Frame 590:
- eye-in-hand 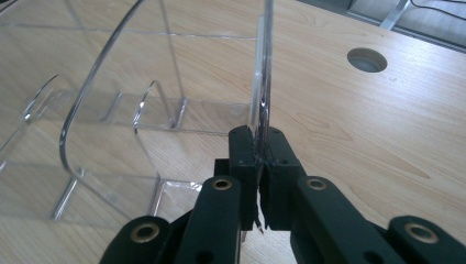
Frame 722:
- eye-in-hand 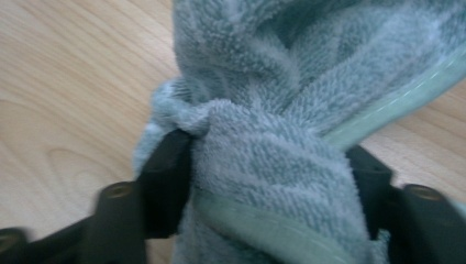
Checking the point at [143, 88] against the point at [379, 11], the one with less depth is the point at [379, 11].
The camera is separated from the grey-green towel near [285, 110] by 0.079 metres.
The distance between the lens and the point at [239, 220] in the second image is 0.070 metres.
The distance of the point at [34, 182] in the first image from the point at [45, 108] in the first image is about 0.093 metres.
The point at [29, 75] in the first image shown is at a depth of 0.298 metres.
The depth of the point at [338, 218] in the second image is 0.064 metres.
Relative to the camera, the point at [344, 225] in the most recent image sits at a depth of 0.064 metres.
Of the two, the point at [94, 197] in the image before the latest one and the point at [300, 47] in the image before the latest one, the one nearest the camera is the point at [94, 197] in the image before the latest one.
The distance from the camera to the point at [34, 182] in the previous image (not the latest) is 0.218 metres.
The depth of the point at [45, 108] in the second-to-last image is 0.268 metres.
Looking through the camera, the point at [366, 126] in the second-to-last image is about 0.249 metres away.
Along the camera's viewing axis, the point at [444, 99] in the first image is 0.268 metres out.
